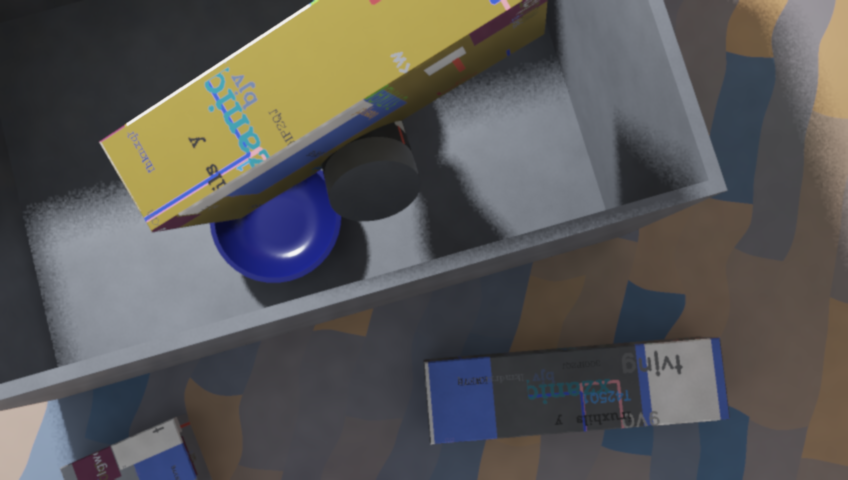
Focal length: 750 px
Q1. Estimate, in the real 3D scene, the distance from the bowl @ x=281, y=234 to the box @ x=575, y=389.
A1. My estimate is 20.8 cm.

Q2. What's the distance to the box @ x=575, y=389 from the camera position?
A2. 44.2 cm or so.

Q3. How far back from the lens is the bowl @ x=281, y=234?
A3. Maybe 48.3 cm.

